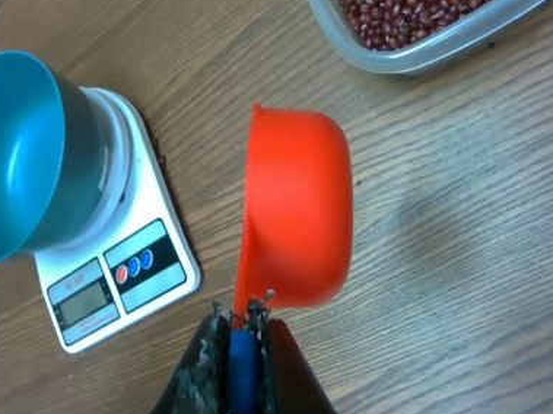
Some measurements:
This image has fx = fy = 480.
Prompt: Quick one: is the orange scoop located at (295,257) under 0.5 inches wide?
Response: Nope

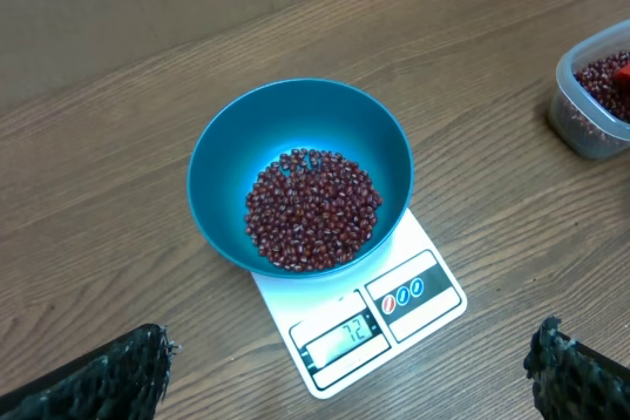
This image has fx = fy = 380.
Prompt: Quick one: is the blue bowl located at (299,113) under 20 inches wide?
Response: Yep

